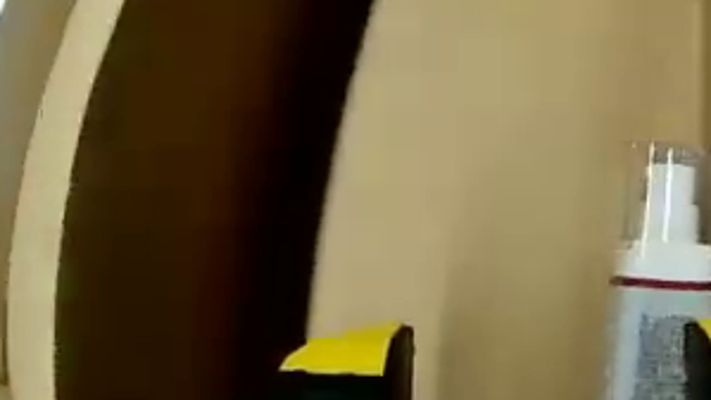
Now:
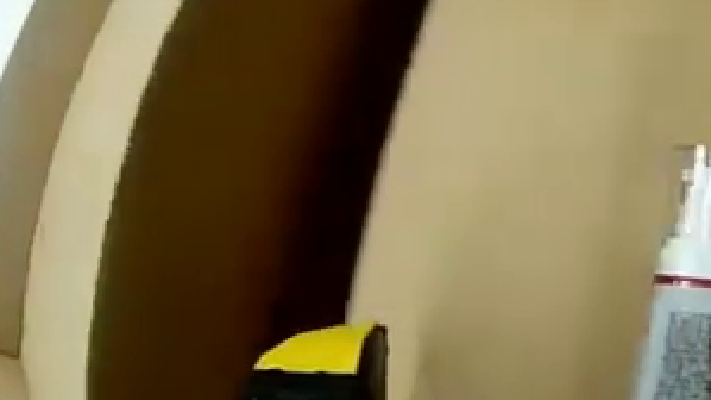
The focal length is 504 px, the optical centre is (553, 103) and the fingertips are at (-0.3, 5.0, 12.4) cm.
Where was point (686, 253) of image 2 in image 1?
[650, 254]
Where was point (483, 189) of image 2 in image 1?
[435, 193]
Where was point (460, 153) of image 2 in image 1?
[409, 158]
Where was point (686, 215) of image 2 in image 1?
[646, 214]
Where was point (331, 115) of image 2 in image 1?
[278, 127]
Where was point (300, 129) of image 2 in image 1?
[246, 145]
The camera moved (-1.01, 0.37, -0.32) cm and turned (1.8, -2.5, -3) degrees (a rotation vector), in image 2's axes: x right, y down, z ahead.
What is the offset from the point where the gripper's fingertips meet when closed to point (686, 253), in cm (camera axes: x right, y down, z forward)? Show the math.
Same point in image 1: (650, 254)
Lens distortion: too large to triangulate
Depth ≈ 13.5 cm
Right of the camera ≈ 3.8 cm
Down from the camera ≈ 4.3 cm
Offset = (right, down, depth) − fingertips = (3.8, 4.3, 13.5) − (-0.3, 5.0, 12.4) = (4.1, -0.7, 1.1) cm
Would the fingertips close on that exact spot? maybe
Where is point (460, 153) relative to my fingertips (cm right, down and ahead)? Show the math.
Same point in image 1: (409, 158)
Lens distortion: too large to triangulate
Depth ≈ 16.3 cm
Right of the camera = (x − centre x) × depth ÷ focal length = (460 − 553) × 16.3 ÷ 504 = -3.0 cm
Down from the camera = (y − centre y) × depth ÷ focal length = (153 − 103) × 16.3 ÷ 504 = 1.6 cm
Offset = (right, down, depth) − fingertips = (-3.0, 1.6, 16.3) − (-0.3, 5.0, 12.4) = (-2.7, -3.4, 3.9) cm
Would the fingertips close on that exact spot? no
